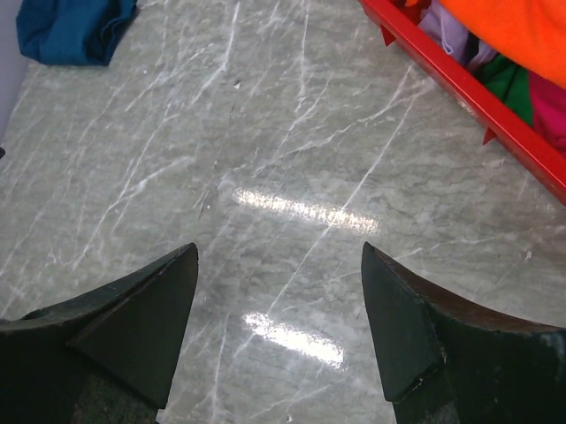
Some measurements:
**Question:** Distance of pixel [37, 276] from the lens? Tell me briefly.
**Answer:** I'd estimate 530 mm.

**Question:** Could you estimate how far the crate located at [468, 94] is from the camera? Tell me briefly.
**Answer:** The depth is 250 mm.

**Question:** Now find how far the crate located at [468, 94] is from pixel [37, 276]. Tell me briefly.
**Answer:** That's roughly 618 mm.

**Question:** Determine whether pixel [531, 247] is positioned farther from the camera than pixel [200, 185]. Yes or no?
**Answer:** No.

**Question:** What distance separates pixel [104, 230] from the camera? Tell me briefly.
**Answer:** 488 mm, roughly.

